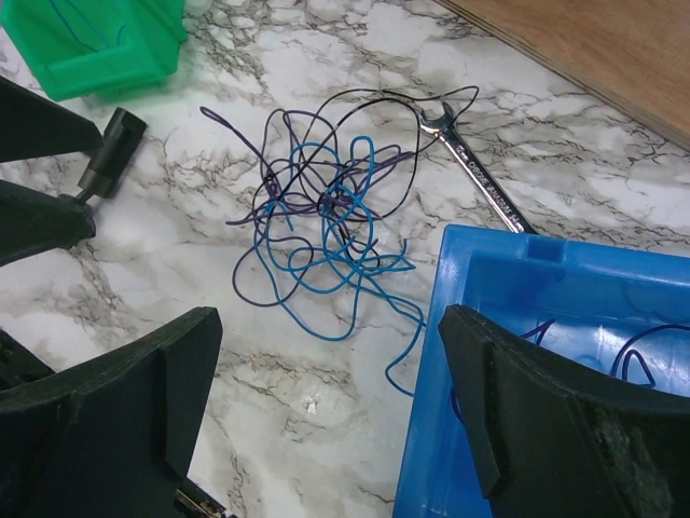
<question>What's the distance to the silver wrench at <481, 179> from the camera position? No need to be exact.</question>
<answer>27 cm</answer>
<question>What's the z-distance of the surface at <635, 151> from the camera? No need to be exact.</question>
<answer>25 cm</answer>
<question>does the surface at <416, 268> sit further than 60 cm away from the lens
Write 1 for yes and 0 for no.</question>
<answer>0</answer>
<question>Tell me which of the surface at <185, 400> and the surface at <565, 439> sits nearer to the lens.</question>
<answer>the surface at <565, 439></answer>
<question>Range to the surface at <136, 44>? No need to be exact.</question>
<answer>33 cm</answer>
